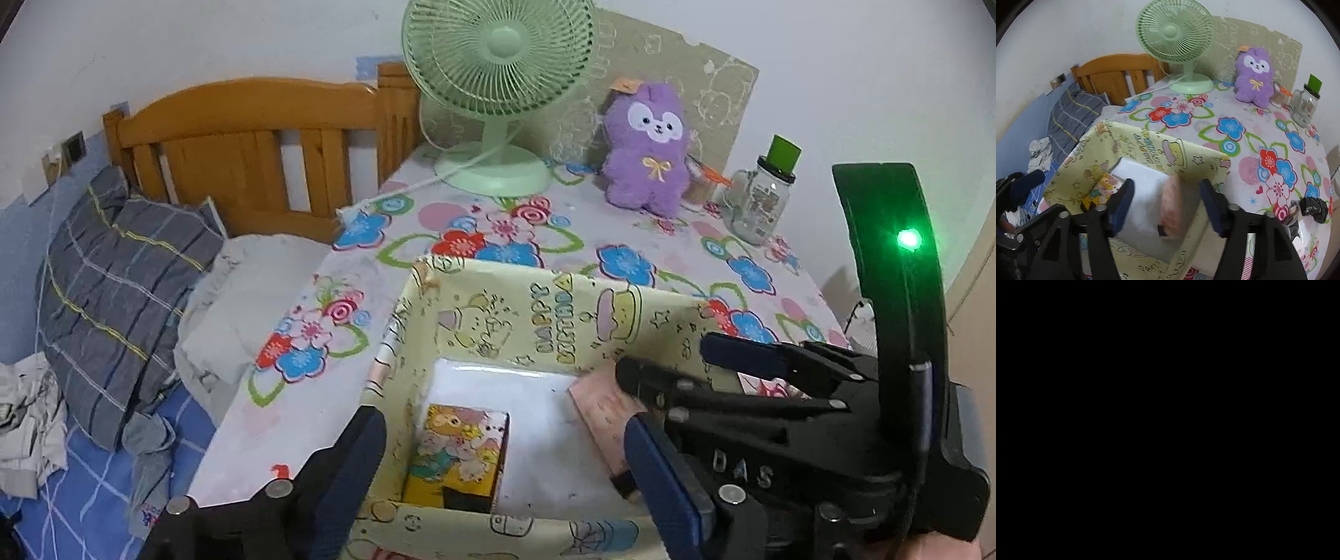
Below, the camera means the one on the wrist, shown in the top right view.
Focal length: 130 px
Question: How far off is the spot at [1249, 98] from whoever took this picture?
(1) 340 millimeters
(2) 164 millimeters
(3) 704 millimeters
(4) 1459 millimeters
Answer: (1) 340 millimeters

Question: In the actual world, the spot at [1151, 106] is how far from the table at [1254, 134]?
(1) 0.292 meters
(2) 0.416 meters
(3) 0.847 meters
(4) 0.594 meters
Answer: (1) 0.292 meters

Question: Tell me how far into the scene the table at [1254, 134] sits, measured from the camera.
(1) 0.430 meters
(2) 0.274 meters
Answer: (2) 0.274 meters

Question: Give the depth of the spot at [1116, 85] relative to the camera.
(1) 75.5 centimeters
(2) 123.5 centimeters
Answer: (1) 75.5 centimeters

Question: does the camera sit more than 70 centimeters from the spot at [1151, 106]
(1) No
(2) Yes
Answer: (1) No

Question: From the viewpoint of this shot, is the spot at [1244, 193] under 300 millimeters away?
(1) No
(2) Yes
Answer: (2) Yes

